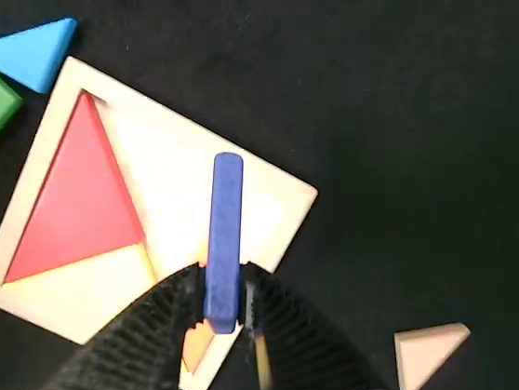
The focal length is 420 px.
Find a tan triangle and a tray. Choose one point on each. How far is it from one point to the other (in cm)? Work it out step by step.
Tan triangle: pixel (429, 352), depth: about 21.1 cm
Tray: pixel (180, 163), depth: about 19.4 cm
Gap across the image: about 15.2 cm
Depth gap = 21.1 - 19.4 = 1.7 cm
Total distance = sqrt(gap across the image^2 + depth gap^2) = sqrt(15.2^2 + 1.7^2) = 15.3 cm
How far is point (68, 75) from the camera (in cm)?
18.1
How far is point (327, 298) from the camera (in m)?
0.213
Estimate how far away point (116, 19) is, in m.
0.182
